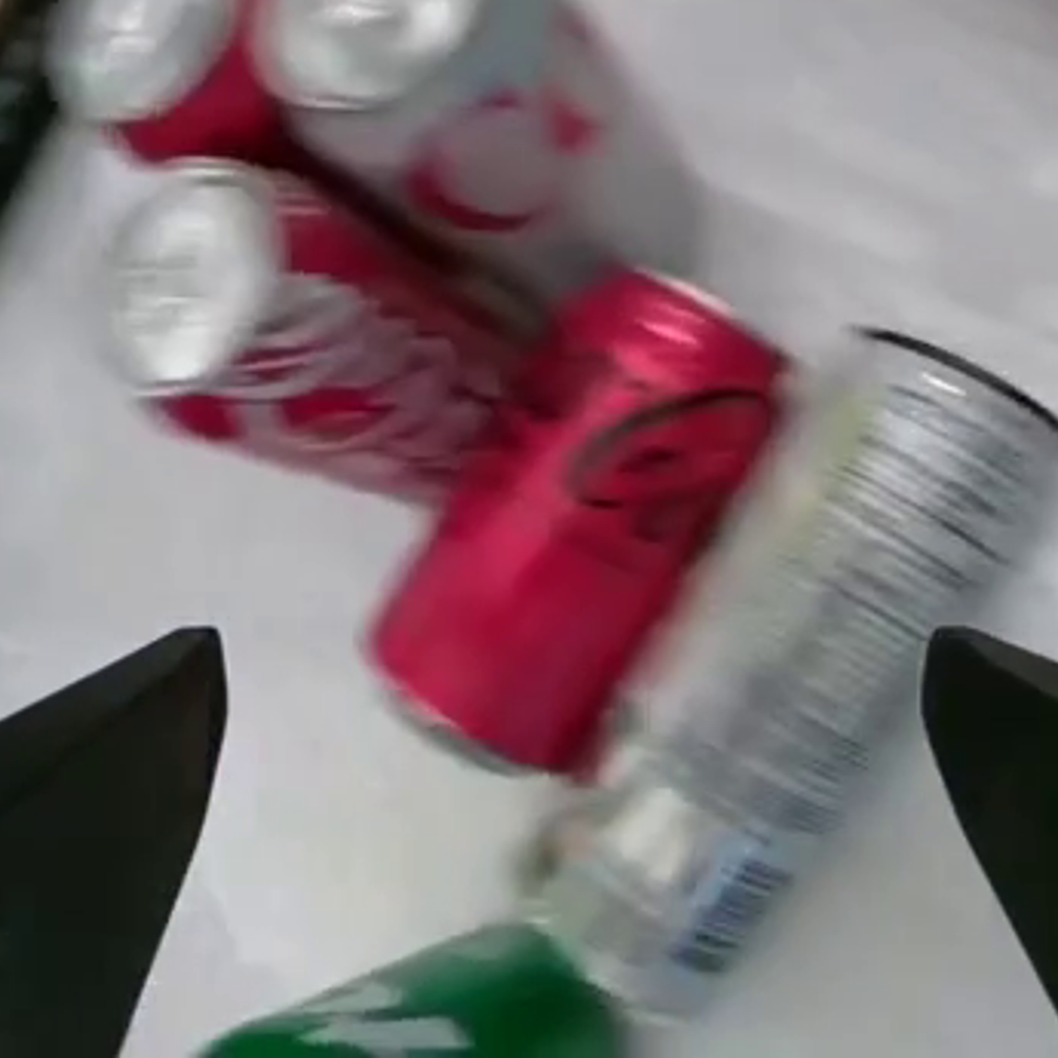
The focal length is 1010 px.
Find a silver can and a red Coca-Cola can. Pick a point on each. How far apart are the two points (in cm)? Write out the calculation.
Silver can: pixel (884, 522), depth ≈ 20.0 cm
Red Coca-Cola can: pixel (633, 427), depth ≈ 22.2 cm
Offset across the image ≈ 5.2 cm
Depth offset = 22.2 - 20.0 = 2.2 cm
Distance = √(offset across the image² + depth offset²) = √(5.2² + 2.2²) = 5.6 cm
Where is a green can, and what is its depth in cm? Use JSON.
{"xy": [483, 998], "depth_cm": 22.1}
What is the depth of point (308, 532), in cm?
34.3
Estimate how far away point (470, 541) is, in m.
0.23
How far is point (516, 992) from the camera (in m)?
0.23
